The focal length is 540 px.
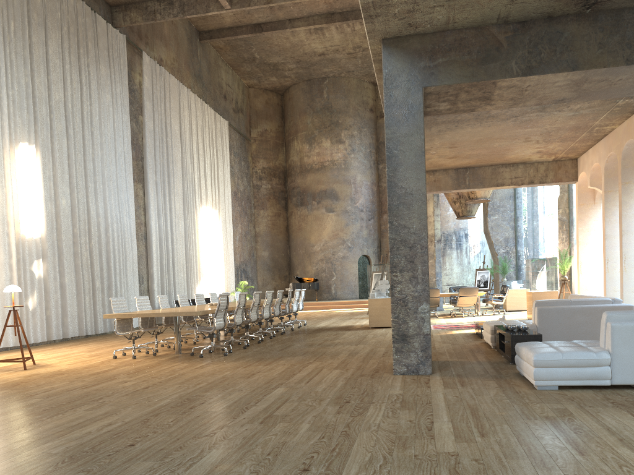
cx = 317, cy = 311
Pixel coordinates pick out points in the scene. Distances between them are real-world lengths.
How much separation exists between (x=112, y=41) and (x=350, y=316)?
1096cm

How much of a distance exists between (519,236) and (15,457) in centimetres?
2548

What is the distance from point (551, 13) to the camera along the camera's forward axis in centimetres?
576

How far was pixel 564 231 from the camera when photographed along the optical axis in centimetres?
1710

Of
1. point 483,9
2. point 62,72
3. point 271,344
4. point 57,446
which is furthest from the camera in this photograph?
point 62,72

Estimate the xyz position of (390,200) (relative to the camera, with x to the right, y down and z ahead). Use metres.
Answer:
(0.84, -1.28, 6.26)

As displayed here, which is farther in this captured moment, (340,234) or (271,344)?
(340,234)

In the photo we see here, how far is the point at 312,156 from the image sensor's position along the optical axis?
1091 inches

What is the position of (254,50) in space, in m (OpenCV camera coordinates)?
(-2.74, -11.47, 23.92)

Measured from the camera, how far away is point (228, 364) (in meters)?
7.82

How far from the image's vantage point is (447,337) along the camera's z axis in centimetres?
1036

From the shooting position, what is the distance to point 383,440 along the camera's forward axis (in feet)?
12.1

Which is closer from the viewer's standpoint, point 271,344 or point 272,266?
point 271,344

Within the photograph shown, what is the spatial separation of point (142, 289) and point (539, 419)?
14.7 metres

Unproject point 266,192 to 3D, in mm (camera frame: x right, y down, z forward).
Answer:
(-2673, -6308, 28822)

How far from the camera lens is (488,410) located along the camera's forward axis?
442 cm

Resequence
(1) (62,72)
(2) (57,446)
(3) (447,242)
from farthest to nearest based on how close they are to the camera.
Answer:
1. (3) (447,242)
2. (1) (62,72)
3. (2) (57,446)

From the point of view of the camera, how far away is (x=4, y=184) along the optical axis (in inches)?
442

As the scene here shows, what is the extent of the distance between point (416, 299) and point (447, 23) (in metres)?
3.01

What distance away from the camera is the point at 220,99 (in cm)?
2421

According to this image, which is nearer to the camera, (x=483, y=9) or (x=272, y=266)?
(x=483, y=9)

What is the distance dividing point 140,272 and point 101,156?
3677 mm

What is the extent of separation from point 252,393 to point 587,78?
5.05 metres
